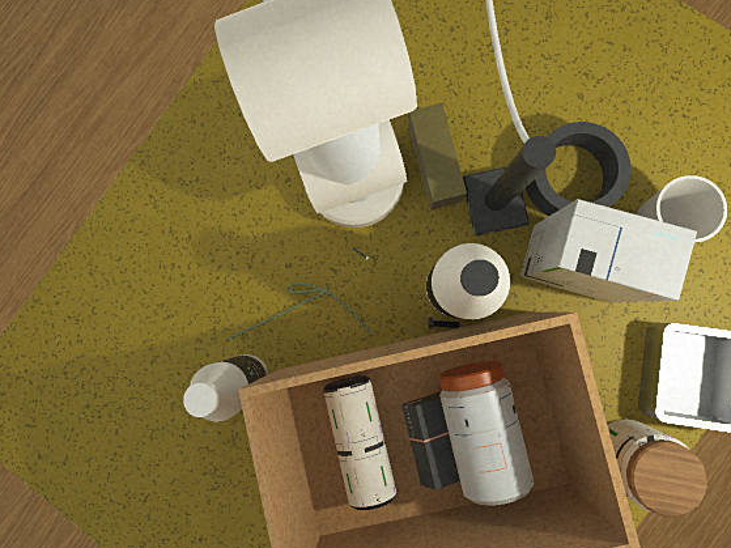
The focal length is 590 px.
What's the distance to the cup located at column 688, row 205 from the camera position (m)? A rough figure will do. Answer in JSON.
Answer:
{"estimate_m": 0.64}
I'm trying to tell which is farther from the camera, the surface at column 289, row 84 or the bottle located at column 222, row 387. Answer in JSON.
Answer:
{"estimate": "bottle located at column 222, row 387"}
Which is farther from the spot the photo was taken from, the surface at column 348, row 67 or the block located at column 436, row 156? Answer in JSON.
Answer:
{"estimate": "block located at column 436, row 156"}
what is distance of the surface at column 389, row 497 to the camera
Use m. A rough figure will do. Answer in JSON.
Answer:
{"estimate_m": 0.62}
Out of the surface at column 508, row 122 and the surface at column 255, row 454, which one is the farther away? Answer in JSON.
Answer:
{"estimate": "surface at column 508, row 122"}
